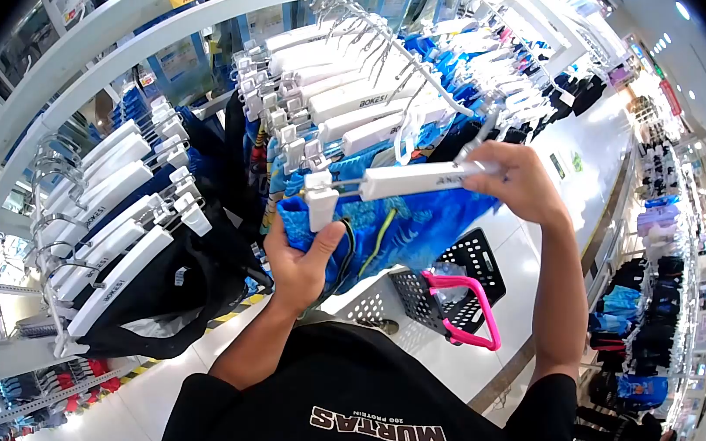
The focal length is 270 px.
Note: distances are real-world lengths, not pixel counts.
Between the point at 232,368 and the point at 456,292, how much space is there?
4.859 feet

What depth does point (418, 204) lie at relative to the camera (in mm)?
304

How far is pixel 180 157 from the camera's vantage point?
0.857 feet

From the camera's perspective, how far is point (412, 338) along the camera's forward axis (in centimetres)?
163.3

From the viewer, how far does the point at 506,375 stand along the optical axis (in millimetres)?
1823

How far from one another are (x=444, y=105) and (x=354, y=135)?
0.474 ft

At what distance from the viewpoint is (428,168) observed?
0.244 m

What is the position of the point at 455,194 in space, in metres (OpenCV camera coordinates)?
(0.130, -0.036, 0.321)

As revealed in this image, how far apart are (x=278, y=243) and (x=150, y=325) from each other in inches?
12.13

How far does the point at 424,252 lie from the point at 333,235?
0.335 metres

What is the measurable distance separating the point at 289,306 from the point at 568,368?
390mm

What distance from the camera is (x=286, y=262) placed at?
26.2cm

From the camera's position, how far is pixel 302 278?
0.860 ft

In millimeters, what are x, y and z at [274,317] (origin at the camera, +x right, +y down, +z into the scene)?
(-92, 111, 285)

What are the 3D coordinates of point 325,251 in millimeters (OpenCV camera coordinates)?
(-27, 30, 258)

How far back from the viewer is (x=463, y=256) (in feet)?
4.865

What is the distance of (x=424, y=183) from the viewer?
257mm

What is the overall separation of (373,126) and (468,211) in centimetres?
21.0
